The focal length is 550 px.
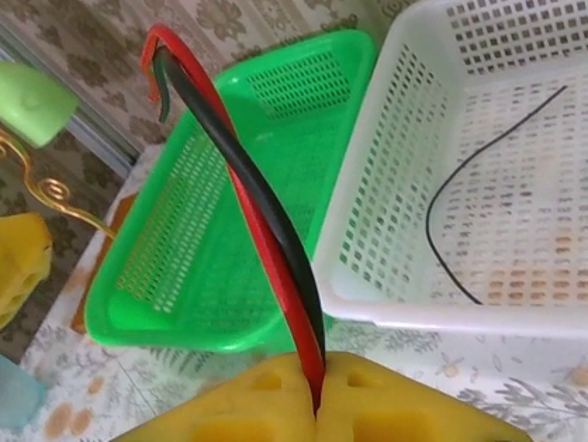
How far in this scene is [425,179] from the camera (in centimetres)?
50.5

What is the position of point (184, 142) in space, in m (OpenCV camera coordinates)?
(-0.132, -0.096, 0.667)

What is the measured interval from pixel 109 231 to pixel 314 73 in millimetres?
328

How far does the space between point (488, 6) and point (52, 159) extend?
27.29 inches

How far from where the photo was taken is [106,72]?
2.680 ft

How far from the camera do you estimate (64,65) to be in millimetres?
834

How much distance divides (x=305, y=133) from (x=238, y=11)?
0.551 ft

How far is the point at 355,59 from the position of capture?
1.940 feet

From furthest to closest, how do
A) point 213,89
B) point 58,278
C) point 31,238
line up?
1. point 58,278
2. point 31,238
3. point 213,89

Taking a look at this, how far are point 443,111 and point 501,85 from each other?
6.7 cm

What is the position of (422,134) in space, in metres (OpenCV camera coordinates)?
(0.123, -0.083, 0.516)

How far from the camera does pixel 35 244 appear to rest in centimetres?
24.4

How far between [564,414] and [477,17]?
36.0 cm

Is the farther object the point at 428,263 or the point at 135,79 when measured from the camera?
the point at 135,79

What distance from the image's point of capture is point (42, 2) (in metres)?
0.730

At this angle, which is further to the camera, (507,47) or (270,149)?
(270,149)

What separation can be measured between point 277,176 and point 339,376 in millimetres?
589

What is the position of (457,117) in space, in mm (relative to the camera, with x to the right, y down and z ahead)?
(168, -106, 552)

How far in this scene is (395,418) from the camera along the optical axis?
0.242 feet

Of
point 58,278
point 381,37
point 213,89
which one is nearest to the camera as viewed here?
point 213,89

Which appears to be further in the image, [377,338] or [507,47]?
[507,47]

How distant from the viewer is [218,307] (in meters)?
0.590

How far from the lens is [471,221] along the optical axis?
473 mm
